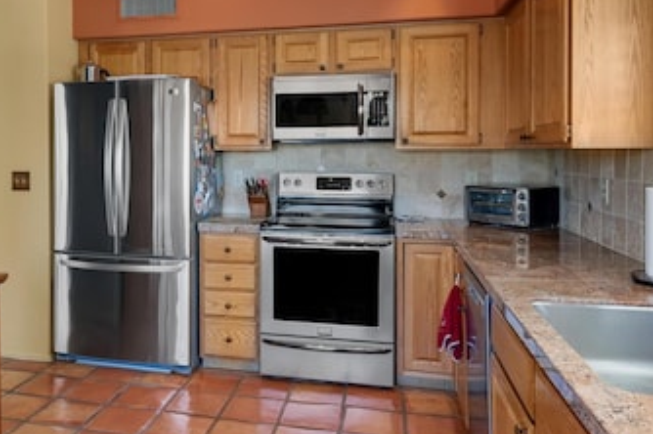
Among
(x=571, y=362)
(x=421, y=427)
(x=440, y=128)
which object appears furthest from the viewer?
(x=440, y=128)

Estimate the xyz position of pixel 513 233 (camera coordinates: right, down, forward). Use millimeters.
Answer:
(960, 71, 3351)

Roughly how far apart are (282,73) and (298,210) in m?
0.89

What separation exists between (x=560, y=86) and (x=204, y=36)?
216cm

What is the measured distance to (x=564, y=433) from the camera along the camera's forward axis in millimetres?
1341

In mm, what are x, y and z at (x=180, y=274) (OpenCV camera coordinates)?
(-882, 343, 3428)

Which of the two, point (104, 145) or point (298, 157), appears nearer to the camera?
point (104, 145)

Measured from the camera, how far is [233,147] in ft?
12.2

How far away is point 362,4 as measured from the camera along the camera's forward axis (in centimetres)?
346

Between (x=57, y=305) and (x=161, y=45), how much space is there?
1805 mm

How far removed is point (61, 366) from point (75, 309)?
362 mm

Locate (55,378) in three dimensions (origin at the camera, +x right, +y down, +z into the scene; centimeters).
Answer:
(-160, 95, 331)

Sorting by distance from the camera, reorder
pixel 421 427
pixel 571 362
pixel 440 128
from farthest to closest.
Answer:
pixel 440 128, pixel 421 427, pixel 571 362

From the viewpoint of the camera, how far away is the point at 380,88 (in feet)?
11.8

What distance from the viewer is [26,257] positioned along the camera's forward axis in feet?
11.3

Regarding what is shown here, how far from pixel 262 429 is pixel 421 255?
1254mm

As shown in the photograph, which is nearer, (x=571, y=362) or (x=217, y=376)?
(x=571, y=362)

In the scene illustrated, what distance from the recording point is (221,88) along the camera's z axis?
144 inches

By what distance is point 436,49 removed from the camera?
3575 mm

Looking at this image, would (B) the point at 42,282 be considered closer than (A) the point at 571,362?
No

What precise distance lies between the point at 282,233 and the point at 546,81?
1.56 metres

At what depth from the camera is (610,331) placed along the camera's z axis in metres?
1.88

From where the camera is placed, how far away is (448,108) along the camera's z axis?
3601 millimetres
